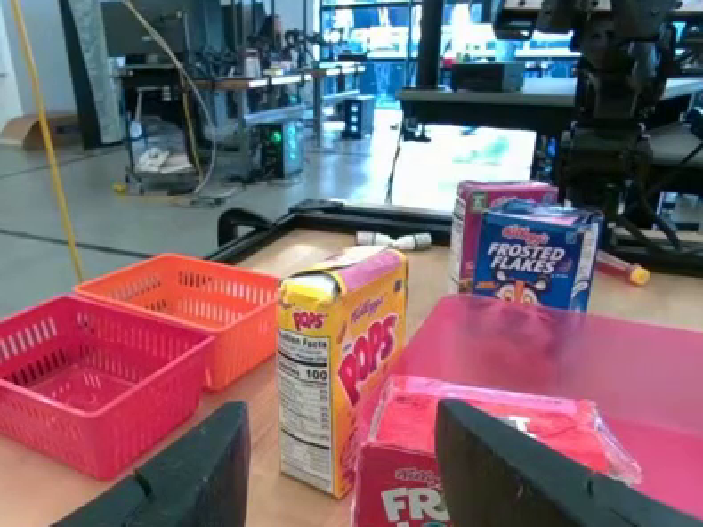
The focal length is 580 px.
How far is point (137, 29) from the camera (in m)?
3.71
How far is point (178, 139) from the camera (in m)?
4.36
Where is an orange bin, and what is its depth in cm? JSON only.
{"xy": [203, 294], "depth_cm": 51.2}
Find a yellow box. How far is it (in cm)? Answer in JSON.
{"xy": [342, 303], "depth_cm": 27.6}
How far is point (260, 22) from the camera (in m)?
4.00
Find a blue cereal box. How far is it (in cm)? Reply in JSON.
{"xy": [536, 257], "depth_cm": 39.5}
